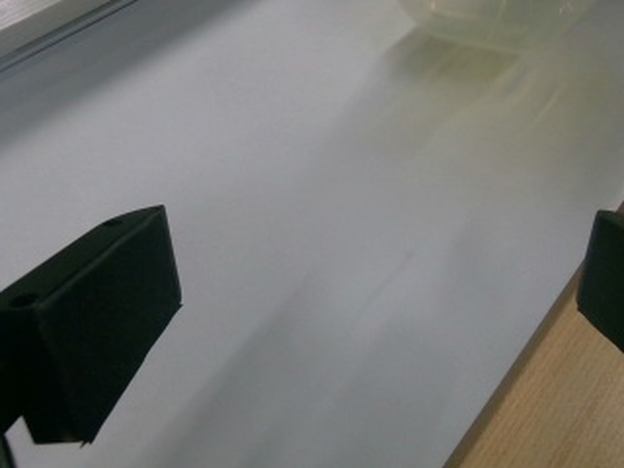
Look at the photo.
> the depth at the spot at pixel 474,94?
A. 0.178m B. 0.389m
A
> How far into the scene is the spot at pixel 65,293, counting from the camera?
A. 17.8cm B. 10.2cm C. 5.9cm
C
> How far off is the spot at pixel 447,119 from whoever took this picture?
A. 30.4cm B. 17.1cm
B
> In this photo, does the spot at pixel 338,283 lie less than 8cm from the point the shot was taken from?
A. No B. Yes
A
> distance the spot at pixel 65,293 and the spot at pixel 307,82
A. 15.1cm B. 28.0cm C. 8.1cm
A
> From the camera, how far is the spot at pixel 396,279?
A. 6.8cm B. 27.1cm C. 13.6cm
C
